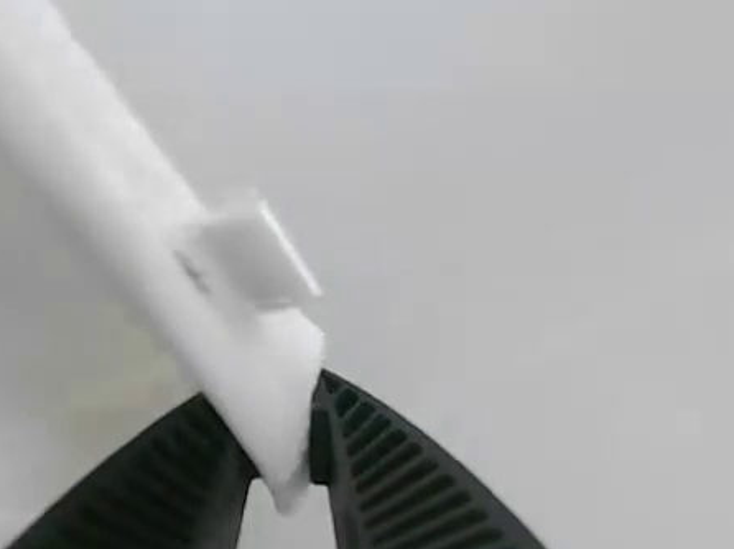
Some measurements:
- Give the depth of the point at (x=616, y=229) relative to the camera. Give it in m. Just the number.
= 0.380
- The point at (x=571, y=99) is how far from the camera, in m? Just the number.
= 0.361
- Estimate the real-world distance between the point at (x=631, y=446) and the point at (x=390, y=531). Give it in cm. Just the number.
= 35.4
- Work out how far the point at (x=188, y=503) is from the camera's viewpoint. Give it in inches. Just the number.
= 3.8
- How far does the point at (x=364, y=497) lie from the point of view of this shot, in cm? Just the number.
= 9.8
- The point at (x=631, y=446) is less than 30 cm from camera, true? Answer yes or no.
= no
